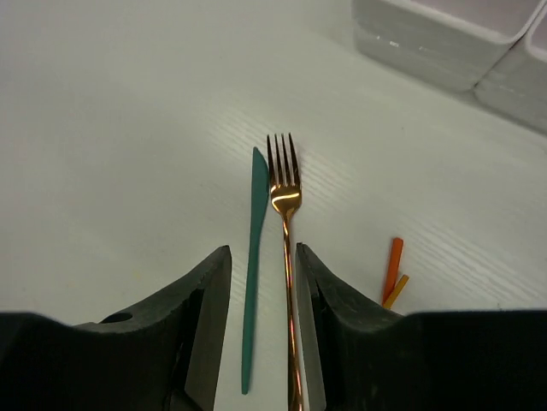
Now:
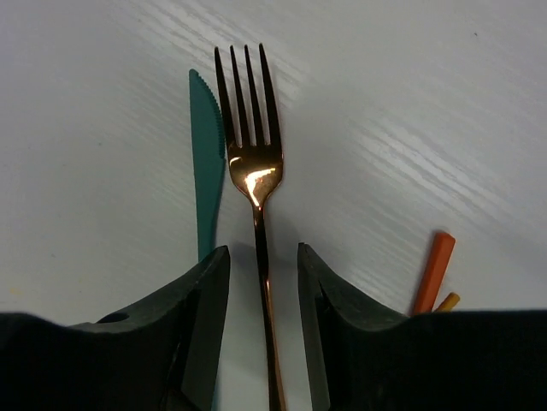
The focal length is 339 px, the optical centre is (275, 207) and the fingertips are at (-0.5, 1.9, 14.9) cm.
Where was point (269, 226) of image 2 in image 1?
[291, 233]
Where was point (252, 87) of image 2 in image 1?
[285, 155]
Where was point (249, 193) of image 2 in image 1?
[280, 212]
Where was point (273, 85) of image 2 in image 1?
[296, 154]
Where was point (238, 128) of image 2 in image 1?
[277, 176]
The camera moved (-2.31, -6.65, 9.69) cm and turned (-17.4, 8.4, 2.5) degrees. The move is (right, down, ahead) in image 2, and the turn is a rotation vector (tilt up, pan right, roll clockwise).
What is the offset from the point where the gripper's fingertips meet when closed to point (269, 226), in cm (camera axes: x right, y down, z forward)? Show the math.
Match in image 1: (291, 233)
Lens distortion: small
With the camera's turn undone = (291, 233) rotated by (17.4, -8.4, -2.5) degrees = (239, 129)
Parallax in y = 129 − 226 = -97 px
Pixels from centre = 129 − 207 = -78 px
Depth = (focal length × move down − pixels from centre × move ahead) ÷ parallax = (339 × (-6.65) − (-78) × 9.69) ÷ (-97) = (-2254.35 − (-755.82)) ÷ (-97) = -1498.53 ÷ (-97) = 15.4 cm
Right of the camera = (x − centre x) × depth ÷ focal length = (269 − 275) × 15.4 ÷ 339 = -0.3 cm
Down from the camera = (y − centre y) × depth ÷ focal length = (226 − 207) × 15.4 ÷ 339 = 0.9 cm
Offset = (right, down, depth) − fingertips = (-0.3, 0.9, 15.4) − (-0.5, 1.9, 14.9) = (0.2, -1.0, 0.5) cm
Between the fingers? maybe
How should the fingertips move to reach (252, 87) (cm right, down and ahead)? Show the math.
Match in image 1: (285, 155)
Lens distortion: small
With the camera's turn undone = (285, 155) rotated by (17.4, -8.4, -2.5) degrees = (228, 40)
Parallax in y = 40 − 87 = -47 px
Pixels from centre = 40 − 207 = -167 px
Depth = (focal length × move down − pixels from centre × move ahead) ÷ parallax = (339 × (-6.65) − (-167) × 9.69) ÷ (-47) = (-2254.35 − (-1618.23)) ÷ (-47) = -636.12 ÷ (-47) = 13.5 cm
Right of the camera = (x − centre x) × depth ÷ focal length = (252 − 275) × 13.5 ÷ 339 = -0.9 cm
Down from the camera = (y − centre y) × depth ÷ focal length = (87 − 207) × 13.5 ÷ 339 = -4.8 cm
Offset = (right, down, depth) − fingertips = (-0.9, -4.8, 13.5) − (-0.5, 1.9, 14.9) = (-0.4, -6.7, -1.4) cm
Between the fingers? no
